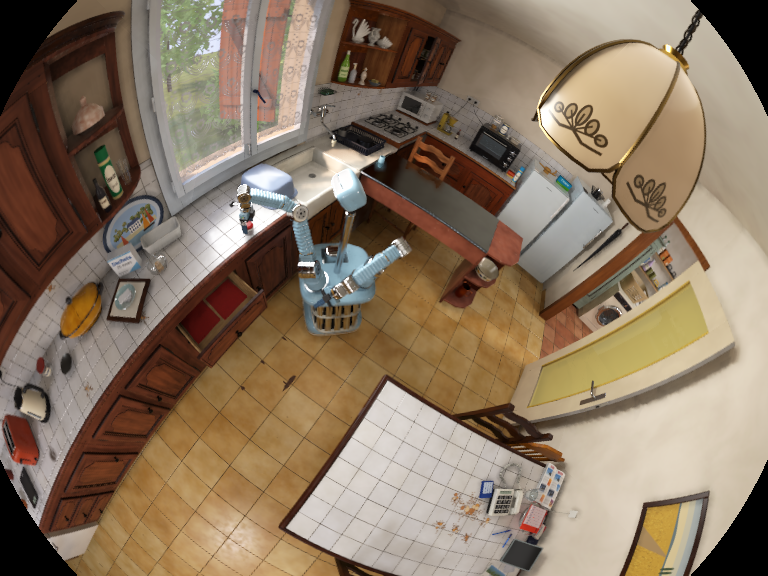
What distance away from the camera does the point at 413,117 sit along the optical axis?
2740 mm

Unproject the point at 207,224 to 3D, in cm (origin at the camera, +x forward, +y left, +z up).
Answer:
(119.9, 103.0, 37.1)

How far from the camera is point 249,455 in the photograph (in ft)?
4.36

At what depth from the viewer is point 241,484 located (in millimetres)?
1191

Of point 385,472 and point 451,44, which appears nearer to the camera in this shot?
point 385,472

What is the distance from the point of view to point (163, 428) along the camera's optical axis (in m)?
1.17

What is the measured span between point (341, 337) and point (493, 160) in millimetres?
2600

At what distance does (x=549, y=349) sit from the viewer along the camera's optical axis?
8.553ft

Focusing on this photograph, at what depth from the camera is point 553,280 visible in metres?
2.96

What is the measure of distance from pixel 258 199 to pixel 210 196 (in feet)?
1.95

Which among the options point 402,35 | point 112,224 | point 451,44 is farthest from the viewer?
point 451,44

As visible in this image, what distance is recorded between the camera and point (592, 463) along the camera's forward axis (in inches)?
36.88

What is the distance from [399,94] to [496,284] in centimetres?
271.2

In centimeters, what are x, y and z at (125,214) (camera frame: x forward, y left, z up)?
(79.5, 136.6, 38.8)

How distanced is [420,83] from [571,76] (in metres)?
2.66

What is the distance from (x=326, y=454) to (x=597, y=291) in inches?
153.08

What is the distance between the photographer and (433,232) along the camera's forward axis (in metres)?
1.95

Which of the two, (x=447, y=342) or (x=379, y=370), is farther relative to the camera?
(x=447, y=342)

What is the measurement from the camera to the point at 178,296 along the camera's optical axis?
95.3 centimetres

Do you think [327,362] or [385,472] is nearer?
[385,472]

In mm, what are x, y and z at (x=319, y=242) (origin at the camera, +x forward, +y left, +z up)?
(2112, 556, 392)

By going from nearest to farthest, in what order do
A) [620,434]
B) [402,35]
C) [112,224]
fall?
[112,224]
[620,434]
[402,35]

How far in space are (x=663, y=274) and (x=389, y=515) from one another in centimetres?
471.6
